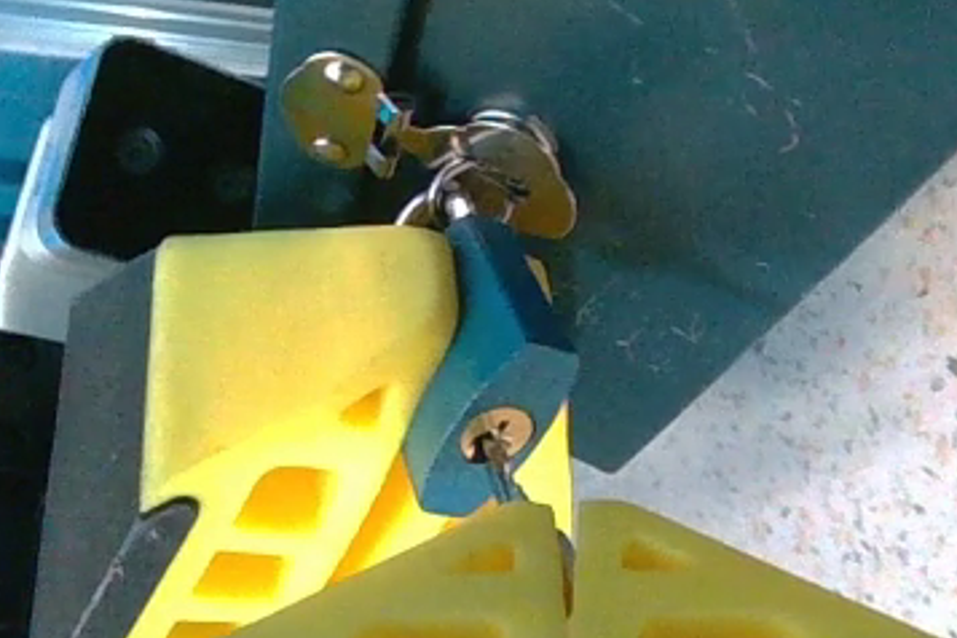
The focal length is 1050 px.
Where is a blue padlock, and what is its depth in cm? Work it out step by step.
Pixel: (502, 384)
Opposite edges: (446, 358), (572, 383)
Size in the image = √((572 − 446)² + (383 − 358)²) = 128 px
Actual size ≈ 1.4 cm
Distance = focal length × actual size ÷ size in the image = 1050 × 1.4 ÷ 128 = 11.5 cm
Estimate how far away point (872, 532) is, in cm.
20.1
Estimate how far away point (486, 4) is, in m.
0.11
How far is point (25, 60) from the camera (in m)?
0.80
